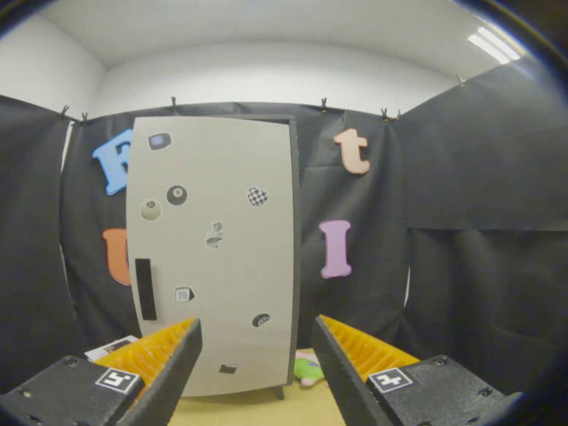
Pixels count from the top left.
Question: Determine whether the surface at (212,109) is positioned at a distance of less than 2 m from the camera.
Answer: yep

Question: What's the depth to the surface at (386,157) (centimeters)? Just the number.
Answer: 123.2

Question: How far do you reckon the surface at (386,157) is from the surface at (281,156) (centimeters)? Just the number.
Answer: 93.5

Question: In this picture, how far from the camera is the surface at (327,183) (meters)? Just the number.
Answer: 1.133

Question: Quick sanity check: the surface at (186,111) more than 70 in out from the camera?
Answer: nope

